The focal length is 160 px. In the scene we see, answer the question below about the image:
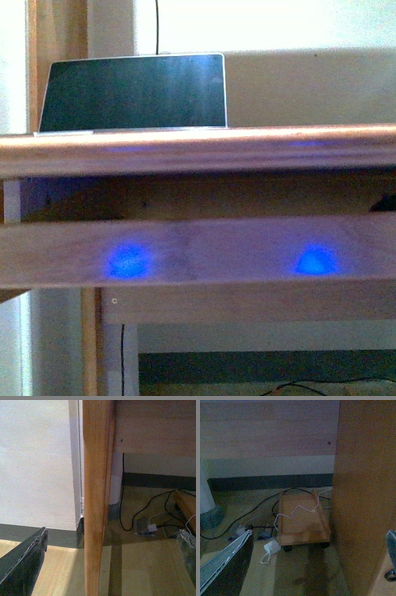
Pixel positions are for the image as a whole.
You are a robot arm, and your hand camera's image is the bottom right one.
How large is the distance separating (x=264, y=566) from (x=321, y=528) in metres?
0.322

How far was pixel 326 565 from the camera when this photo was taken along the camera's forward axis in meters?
0.726

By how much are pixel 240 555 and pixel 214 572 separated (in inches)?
0.67

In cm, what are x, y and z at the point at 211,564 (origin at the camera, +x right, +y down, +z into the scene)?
(-3.7, 2.9, 7.1)

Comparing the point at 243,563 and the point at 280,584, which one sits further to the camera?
the point at 280,584

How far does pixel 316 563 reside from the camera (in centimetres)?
73.2

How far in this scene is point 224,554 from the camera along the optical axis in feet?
0.254

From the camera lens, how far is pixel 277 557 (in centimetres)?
76.7

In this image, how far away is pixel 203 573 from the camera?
6.7cm

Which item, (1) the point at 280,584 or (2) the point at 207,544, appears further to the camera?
(2) the point at 207,544

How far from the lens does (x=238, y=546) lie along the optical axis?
8.3 cm

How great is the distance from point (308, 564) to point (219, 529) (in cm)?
55.3

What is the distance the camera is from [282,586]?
654 mm

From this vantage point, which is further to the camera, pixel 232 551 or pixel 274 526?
pixel 274 526

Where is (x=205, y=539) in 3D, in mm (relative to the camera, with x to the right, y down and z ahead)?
(-486, 220, 868)

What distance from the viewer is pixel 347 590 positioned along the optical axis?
2.065 feet
